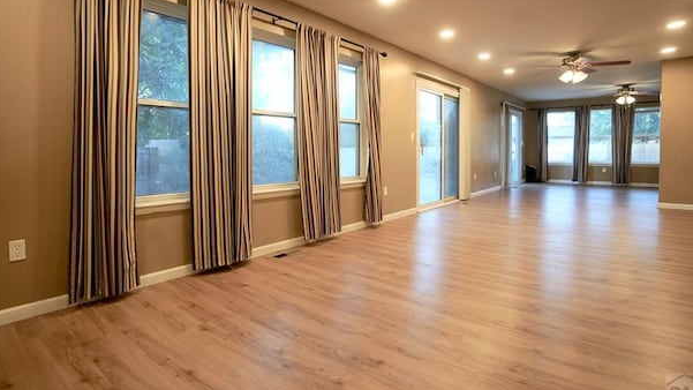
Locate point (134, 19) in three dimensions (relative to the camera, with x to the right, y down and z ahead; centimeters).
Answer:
(-146, -121, 282)

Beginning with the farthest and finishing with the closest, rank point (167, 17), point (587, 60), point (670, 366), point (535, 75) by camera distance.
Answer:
point (535, 75) → point (587, 60) → point (167, 17) → point (670, 366)

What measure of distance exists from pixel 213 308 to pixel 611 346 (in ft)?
7.40

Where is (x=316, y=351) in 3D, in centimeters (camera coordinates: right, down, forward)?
(-15, 78, 207)

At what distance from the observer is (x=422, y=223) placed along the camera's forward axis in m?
5.69

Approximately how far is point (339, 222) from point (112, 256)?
2512mm

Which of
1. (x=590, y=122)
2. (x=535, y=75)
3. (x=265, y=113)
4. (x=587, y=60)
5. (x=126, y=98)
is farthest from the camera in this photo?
(x=590, y=122)

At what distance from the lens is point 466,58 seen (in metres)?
6.77

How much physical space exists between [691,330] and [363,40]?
4357 mm

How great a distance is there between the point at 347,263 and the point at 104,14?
8.58 ft

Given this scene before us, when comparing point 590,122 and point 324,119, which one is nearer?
point 324,119

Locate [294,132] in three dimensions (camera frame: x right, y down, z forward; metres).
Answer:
(-0.55, -0.67, 4.40)

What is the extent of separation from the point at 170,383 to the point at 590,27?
18.7 ft

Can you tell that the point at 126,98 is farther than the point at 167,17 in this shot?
No

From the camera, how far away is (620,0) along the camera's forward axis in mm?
4156

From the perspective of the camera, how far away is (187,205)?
10.9ft

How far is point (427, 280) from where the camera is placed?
3.18 meters

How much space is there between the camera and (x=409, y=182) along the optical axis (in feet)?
20.9

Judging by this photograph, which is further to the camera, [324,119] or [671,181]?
[671,181]

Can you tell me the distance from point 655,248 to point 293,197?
12.0 feet

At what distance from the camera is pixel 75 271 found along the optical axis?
264 cm

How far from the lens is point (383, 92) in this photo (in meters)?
5.64

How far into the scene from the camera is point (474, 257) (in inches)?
151
